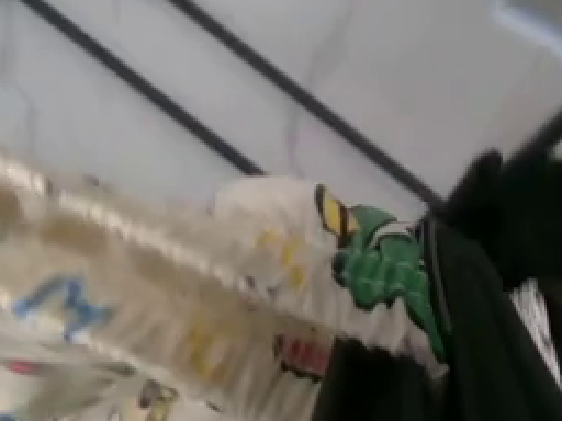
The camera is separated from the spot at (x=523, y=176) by 525 mm.
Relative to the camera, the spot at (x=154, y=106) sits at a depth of 1025 mm.
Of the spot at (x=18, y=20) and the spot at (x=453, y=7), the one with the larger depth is the spot at (x=453, y=7).
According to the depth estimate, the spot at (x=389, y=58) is 1138 mm from the camera.
